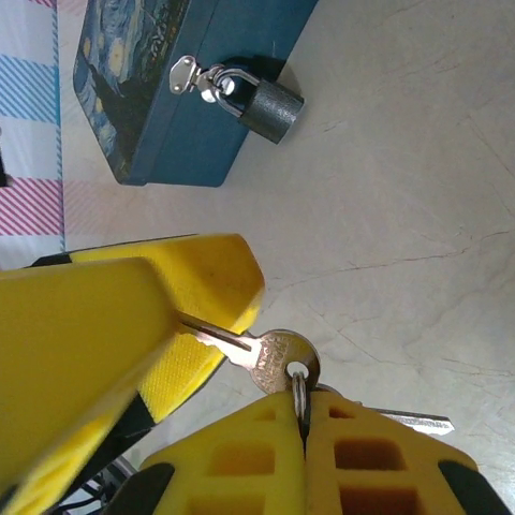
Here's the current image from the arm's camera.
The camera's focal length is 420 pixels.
How much jaw opening does the small grey padlock at (270,113) require, in centimeters? No need to be exact.
~3 cm.
need distance the key at (265,354) to the small grey padlock at (270,113)
Use centimeters. No need to be exact.
~18 cm.
What is the true length of the small grey padlock at (270,113), not its size in pixels, in centimeters? No need to be exact.
~5 cm.
